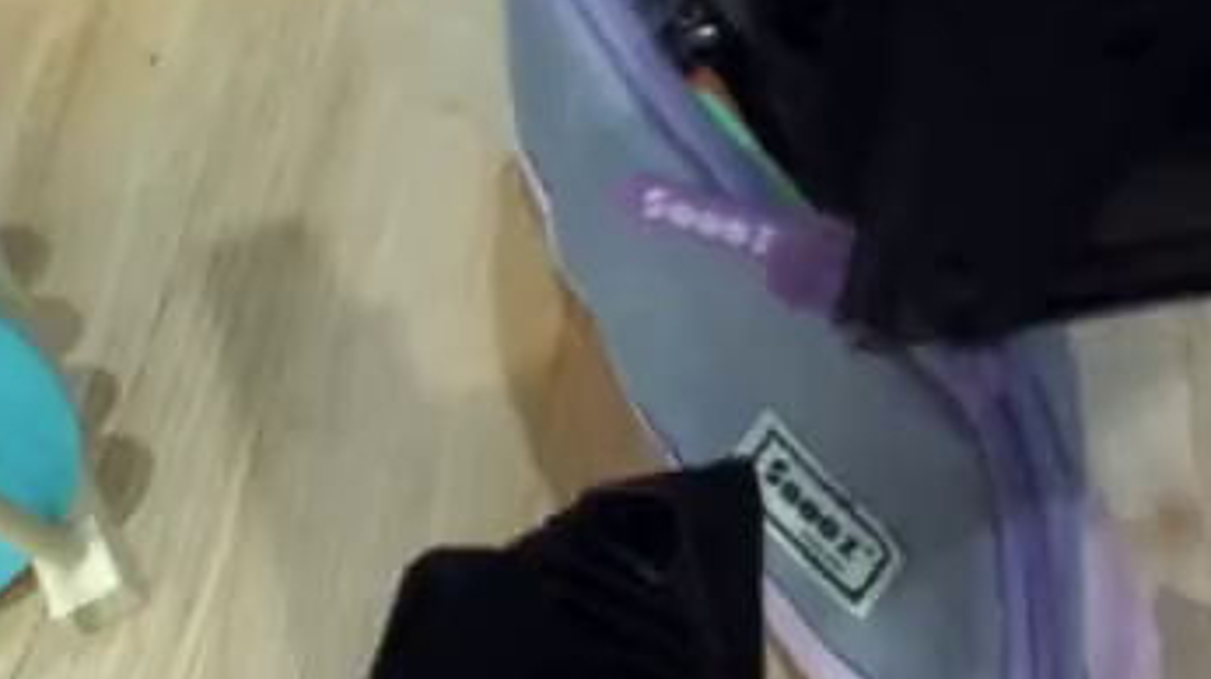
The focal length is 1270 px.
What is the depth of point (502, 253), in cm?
33.5
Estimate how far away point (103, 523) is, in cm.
29.0
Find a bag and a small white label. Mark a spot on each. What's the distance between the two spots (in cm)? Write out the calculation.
Bag: at (957, 617), depth ≈ 22.7 cm
Small white label: at (824, 526), depth ≈ 24.4 cm
Offset in the image plane ≈ 2.7 cm
Depth offset = 24.4 - 22.7 = 1.7 cm
Straight-line distance = sqrt(offset in the image plane^2 + depth offset^2) = sqrt(2.7^2 + 1.7^2) = 3.2 cm
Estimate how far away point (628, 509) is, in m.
0.17
